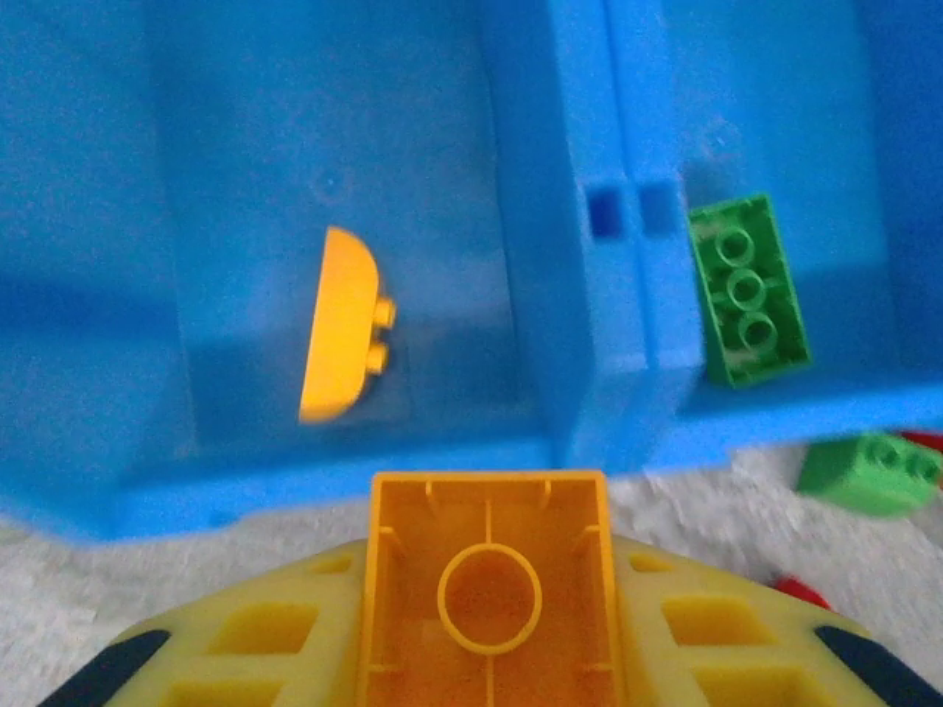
Suppose scene points in front of the lens get negative z values. Which object's z is the minimum of the two, the orange-yellow lego located at (488,588) or the green lego located at (747,290)?
the green lego
If rows were numbered upward starting from the bottom edge, which of the orange-yellow lego located at (488,588) or the green lego located at (747,290) would be in a lower-numbered row?
the orange-yellow lego
If this photo were flipped top to bottom, would the orange-yellow lego located at (488,588) appear to the left or right of the green lego located at (747,290)?
left
To drag the green lego located at (747,290) away from the centre of the photo, which way should it be pulled, left or right?
right
Which way do you tap the orange curved lego located at (341,323), left or right in this view, to open the gap between it and the orange-yellow lego located at (488,588)?
left
